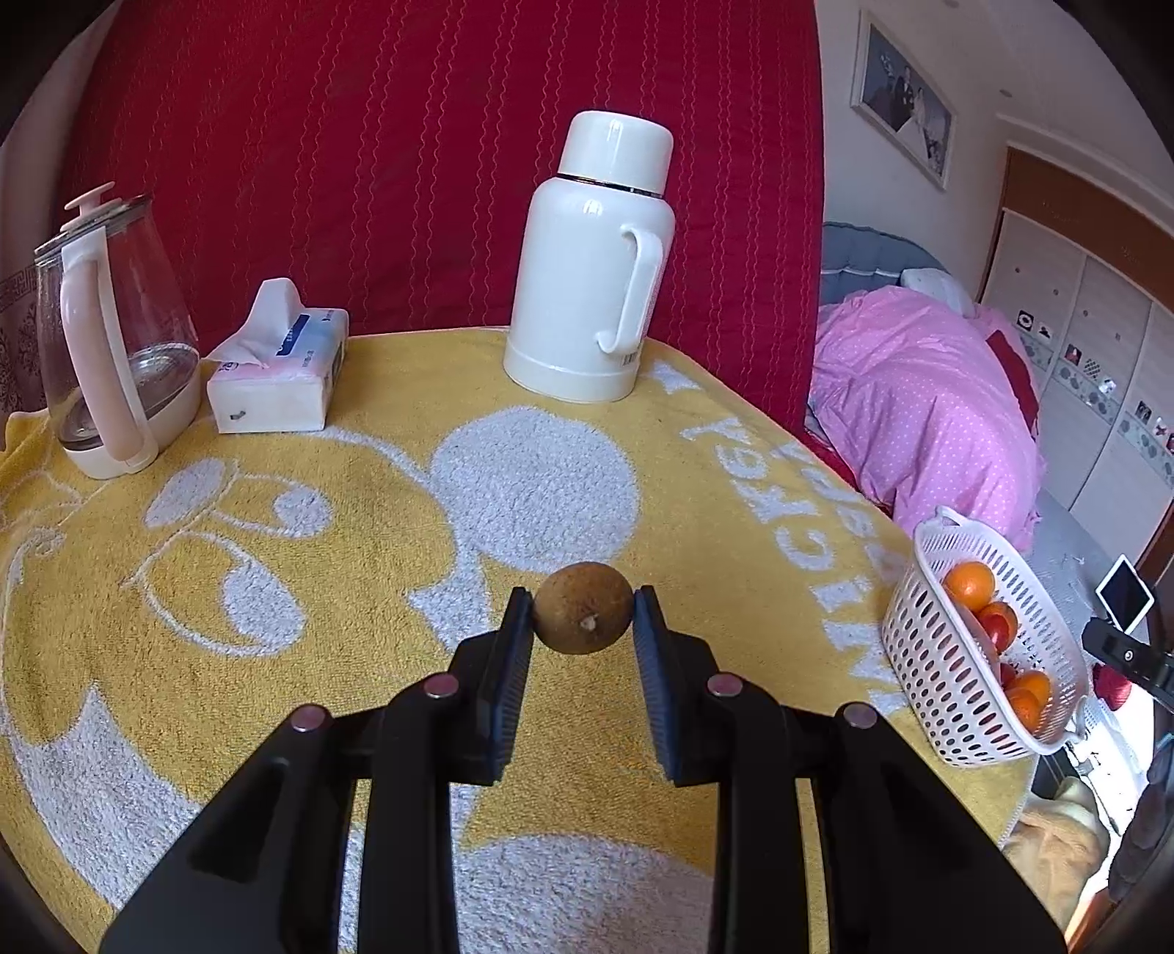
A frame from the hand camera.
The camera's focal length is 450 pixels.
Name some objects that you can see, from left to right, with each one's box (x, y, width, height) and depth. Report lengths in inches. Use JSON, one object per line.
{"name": "tissue pack", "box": [207, 280, 142, 153], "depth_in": 9.8}
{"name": "white thermos jug", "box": [504, 111, 170, 292], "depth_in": 11.7}
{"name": "pink blanket", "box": [811, 287, 233, 265], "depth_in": 36.0}

